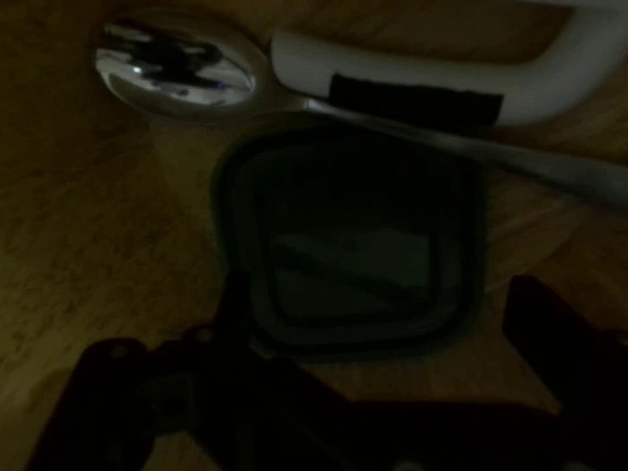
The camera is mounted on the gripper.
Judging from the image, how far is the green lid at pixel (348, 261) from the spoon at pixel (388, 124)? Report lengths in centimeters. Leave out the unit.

5.1

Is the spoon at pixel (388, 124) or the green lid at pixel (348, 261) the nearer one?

spoon

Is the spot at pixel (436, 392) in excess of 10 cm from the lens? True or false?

True.

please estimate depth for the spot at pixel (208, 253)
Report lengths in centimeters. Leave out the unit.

19.2

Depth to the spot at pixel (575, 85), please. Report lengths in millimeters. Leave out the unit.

135

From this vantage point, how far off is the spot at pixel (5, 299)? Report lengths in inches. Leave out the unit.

5.3

